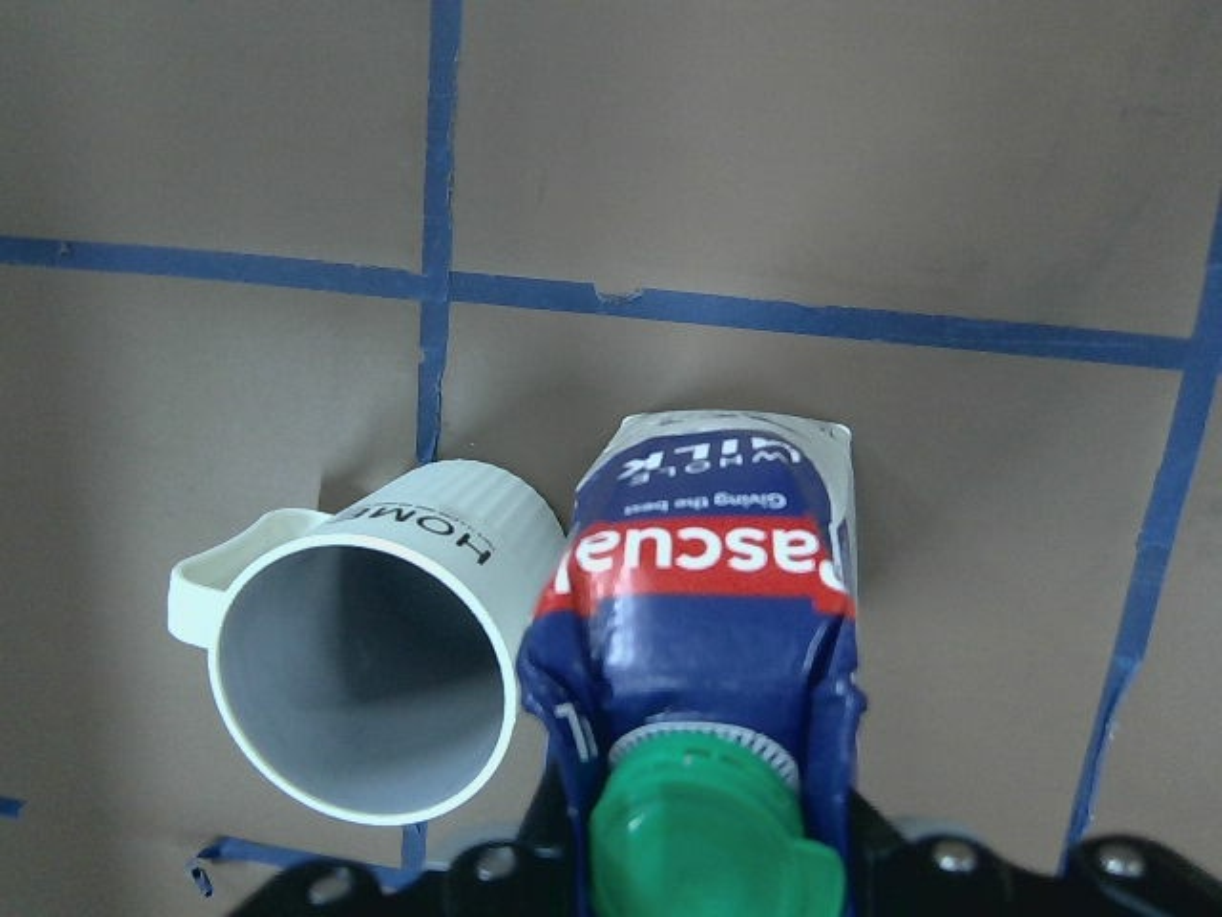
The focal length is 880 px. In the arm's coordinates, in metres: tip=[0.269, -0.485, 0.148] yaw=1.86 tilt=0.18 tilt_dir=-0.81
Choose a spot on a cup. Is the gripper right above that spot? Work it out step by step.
Cup: pixel (358, 629)
Going straight down, the gripper lands at: (718, 553)
Offset right in the picture ≈ -0.123 m
Offset up in the picture ≈ -0.023 m
Picture right, in the arm's axes = (cos(yaw), sin(yaw)) = (cos(1.86), sin(1.86)) = (-0.285, 0.958)
Picture up, in the arm's axes = (-sin(yaw), cos(yaw)) = (-0.958, -0.285)
Move = offset right · picture right + offset up · picture up = -0.123 · (-0.285, 0.958) + (-0.023) · (-0.958, -0.285) = (0.057, -0.111) m
Goal = tip + move = (0.269, -0.485) + (0.057, -0.111) = (0.326, -0.596) m
Distance to move = √(0.057² + (-0.111)²) = 0.125 m
Lined up (within 0.02 m)? 0.125 ≥ 0.02, so no
